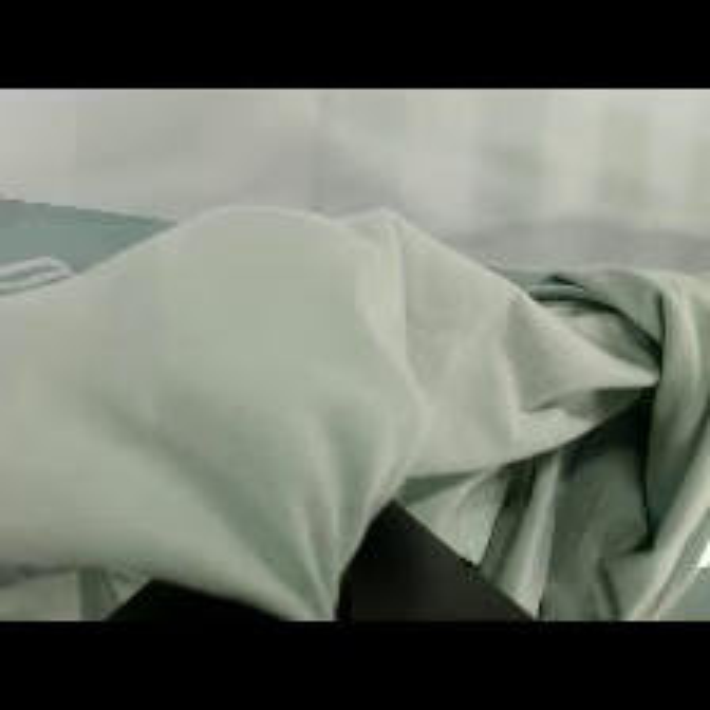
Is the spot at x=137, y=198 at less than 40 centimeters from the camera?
Yes

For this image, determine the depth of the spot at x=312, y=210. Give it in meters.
Roughly 0.250 meters

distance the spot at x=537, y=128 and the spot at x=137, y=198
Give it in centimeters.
Roughly 17.6 centimeters

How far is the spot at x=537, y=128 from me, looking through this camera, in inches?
Roughly 12.2 inches

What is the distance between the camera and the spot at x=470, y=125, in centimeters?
Roughly 28.7 centimeters

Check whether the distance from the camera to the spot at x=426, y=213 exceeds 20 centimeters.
Yes

